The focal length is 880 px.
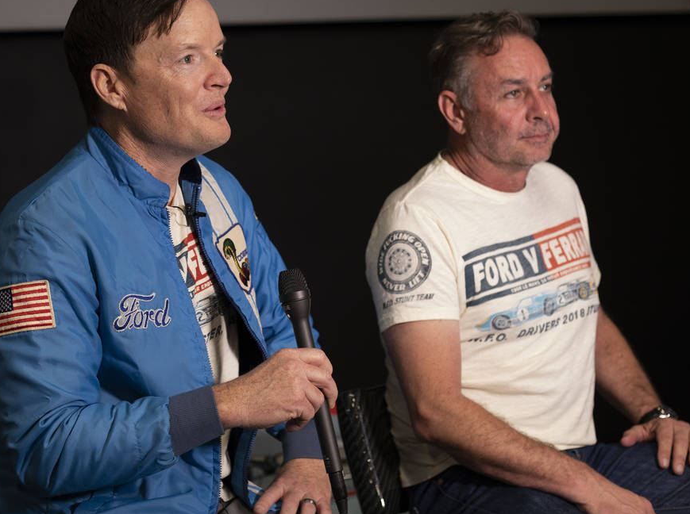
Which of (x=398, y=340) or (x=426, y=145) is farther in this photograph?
(x=426, y=145)

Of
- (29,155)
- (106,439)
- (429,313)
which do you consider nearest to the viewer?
(106,439)

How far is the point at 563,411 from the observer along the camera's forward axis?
188 cm

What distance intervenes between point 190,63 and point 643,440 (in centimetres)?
127

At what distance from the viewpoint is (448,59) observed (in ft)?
6.82

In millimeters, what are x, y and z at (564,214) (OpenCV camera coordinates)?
(507, -98, 2044)

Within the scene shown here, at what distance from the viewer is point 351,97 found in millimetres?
3950

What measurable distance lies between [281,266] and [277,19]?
2253mm

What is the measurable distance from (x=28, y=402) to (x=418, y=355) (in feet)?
2.54

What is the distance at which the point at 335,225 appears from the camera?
3.98 m

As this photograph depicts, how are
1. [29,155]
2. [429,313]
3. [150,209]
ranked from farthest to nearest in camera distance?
[29,155] > [429,313] > [150,209]

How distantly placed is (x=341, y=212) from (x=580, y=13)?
55.1 inches

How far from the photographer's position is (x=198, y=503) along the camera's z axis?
52.4 inches

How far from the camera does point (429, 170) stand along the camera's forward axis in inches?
77.6

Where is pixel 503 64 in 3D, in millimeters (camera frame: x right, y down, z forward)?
(359, -438, 2000)

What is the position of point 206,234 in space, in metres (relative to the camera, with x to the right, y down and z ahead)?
(-0.24, -0.04, 1.49)

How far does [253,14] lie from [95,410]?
9.27 feet

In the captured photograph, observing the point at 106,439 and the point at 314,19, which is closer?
the point at 106,439

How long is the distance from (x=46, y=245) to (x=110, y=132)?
30cm

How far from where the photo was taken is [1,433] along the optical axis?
121 cm

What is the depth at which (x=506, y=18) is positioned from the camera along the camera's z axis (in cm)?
204

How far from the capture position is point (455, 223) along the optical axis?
1.84 metres

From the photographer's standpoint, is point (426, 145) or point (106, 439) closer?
point (106, 439)
